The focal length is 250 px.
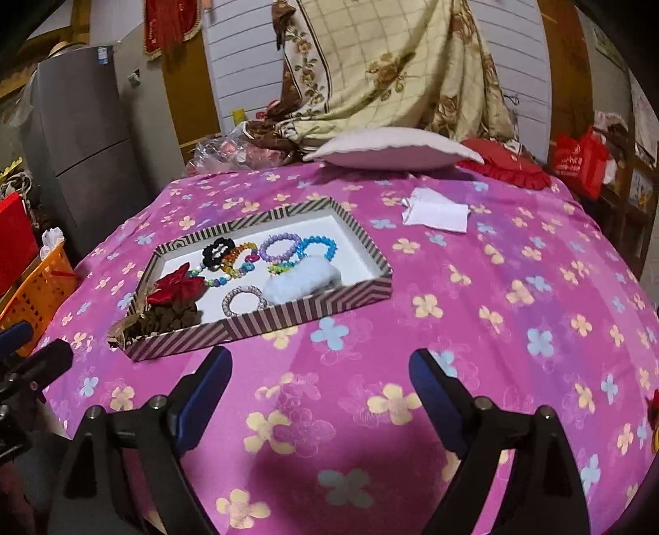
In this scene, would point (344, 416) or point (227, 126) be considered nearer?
point (344, 416)

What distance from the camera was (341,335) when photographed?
249mm

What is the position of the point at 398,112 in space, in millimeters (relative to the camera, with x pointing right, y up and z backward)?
(284, 598, -713)

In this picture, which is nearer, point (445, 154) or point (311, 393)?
point (311, 393)

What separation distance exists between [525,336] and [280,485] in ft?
0.914

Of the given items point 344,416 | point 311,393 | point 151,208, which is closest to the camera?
point 344,416

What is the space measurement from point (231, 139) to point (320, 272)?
38.58 inches

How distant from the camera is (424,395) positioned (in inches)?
3.51

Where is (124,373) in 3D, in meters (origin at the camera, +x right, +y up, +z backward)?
(-0.239, -0.114, -0.228)

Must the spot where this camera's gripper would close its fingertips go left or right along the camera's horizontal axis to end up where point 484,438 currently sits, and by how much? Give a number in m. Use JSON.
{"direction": "right", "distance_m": 0.046}

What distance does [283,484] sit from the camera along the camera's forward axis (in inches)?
5.60

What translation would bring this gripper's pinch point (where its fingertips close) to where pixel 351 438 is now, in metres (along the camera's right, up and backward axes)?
(0.025, -0.087, -0.039)

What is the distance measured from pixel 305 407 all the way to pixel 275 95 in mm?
1306

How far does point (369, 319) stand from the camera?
261 mm

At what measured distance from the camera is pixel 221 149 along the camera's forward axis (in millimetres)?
920

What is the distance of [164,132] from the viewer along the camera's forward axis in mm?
1204

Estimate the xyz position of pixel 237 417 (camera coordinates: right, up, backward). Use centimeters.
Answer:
(-7.0, -11.9, -19.0)

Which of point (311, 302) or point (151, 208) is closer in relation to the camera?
point (311, 302)

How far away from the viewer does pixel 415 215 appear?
40.2cm

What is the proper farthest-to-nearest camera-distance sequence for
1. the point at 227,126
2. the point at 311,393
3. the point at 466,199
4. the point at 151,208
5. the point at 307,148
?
the point at 227,126, the point at 307,148, the point at 151,208, the point at 466,199, the point at 311,393

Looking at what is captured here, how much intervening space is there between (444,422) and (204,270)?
1.236 feet

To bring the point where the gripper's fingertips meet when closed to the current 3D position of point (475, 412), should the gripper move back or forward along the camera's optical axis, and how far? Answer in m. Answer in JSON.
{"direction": "back", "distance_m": 0.068}

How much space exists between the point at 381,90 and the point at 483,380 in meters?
1.024

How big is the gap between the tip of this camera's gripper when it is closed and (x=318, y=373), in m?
0.101

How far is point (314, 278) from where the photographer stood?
260 millimetres

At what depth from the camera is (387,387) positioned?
19.8cm

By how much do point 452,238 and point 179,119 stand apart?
1566 mm
